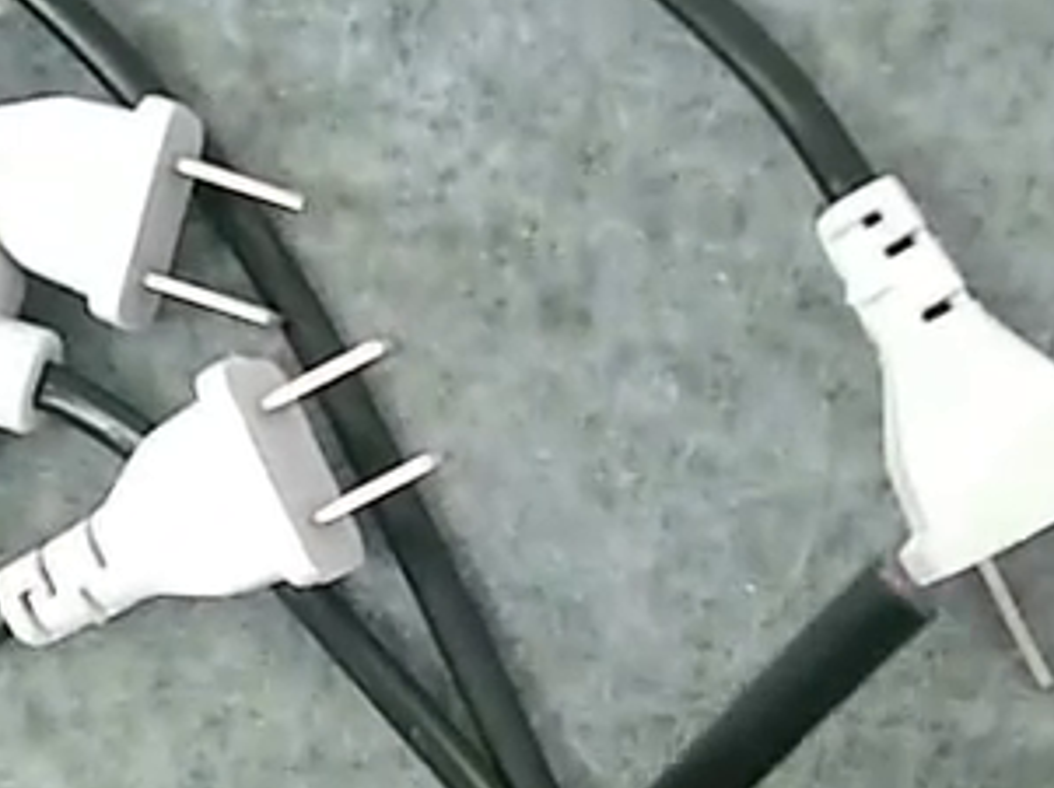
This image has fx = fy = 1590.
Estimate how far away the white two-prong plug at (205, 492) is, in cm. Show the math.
Real size ≈ 2.0 cm
Endpoints: (187, 407), (228, 595)
Size in pixels = √((228 − 187)² + (595 − 407)²) = 192 px
Depth = focal length × real size / size in pixels = 1590 × 2.0 / 192 = 16.6 cm
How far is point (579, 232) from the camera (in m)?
0.176
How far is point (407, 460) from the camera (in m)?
0.174
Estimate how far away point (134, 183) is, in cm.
16.6
